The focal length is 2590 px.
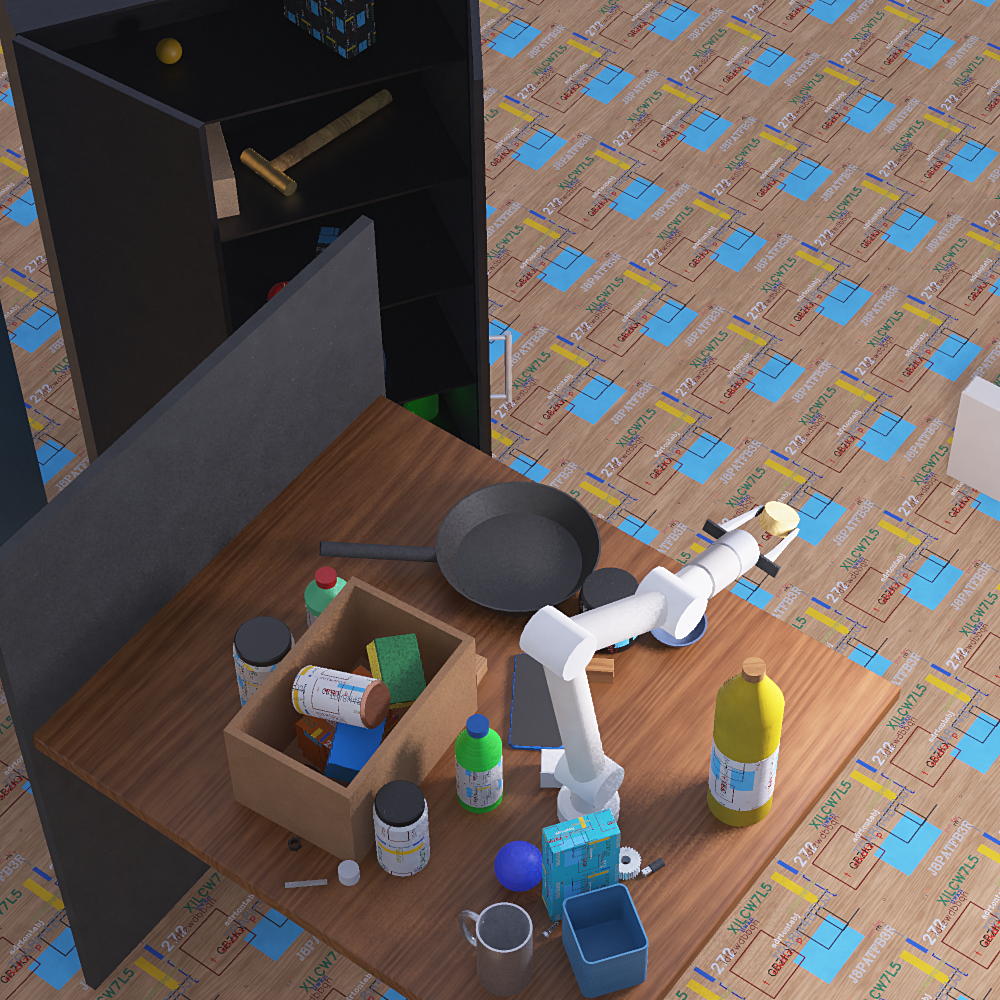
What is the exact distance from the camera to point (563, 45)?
557.5cm

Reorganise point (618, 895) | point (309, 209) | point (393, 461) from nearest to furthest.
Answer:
1. point (618, 895)
2. point (393, 461)
3. point (309, 209)

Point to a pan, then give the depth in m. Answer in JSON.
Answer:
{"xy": [505, 547], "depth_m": 3.799}

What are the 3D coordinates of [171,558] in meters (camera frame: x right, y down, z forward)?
(-0.468, 0.083, 3.695)

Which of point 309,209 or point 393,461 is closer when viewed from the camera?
point 393,461

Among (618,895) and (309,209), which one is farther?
(309,209)

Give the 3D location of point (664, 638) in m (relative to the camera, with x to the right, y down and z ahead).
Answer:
(0.234, 0.197, 3.691)

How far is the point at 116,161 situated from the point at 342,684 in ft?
2.86

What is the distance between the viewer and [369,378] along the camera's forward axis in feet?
12.92

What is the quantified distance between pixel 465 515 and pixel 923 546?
1.21 m

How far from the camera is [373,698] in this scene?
3.42 metres

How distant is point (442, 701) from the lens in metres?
3.48

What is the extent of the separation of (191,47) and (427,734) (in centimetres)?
123.2

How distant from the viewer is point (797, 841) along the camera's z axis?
14.159 feet

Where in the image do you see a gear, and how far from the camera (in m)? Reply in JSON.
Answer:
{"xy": [632, 865], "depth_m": 3.443}

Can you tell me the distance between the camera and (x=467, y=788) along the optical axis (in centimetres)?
347.6

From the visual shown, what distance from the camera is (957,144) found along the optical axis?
5.37m

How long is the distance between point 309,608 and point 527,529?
15.02 inches

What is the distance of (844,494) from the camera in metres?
4.78
